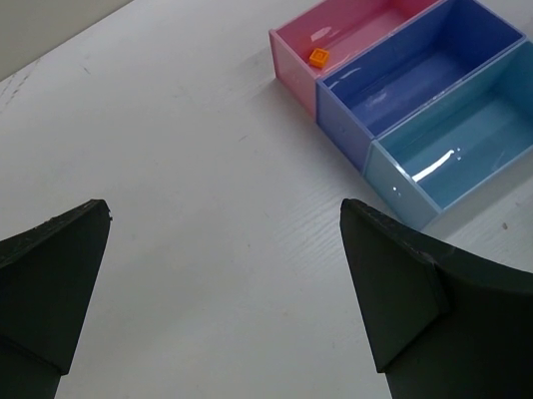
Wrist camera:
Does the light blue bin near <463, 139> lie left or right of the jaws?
right
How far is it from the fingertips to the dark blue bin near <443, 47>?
around 37.1 centimetres
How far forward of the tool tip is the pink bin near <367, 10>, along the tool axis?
around 32.4 centimetres
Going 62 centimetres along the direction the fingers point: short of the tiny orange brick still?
no
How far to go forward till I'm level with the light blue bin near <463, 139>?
around 17.0 centimetres
